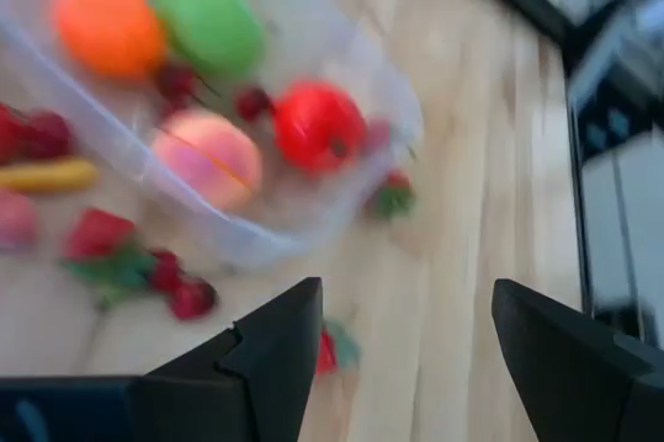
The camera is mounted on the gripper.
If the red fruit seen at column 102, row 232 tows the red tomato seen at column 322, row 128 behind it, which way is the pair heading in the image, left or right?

Left.

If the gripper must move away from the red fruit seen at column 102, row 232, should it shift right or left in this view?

Right.

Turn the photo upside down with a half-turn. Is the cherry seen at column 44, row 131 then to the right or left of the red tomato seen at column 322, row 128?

Right.

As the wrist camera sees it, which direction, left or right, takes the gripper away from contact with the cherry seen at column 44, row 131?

Right.

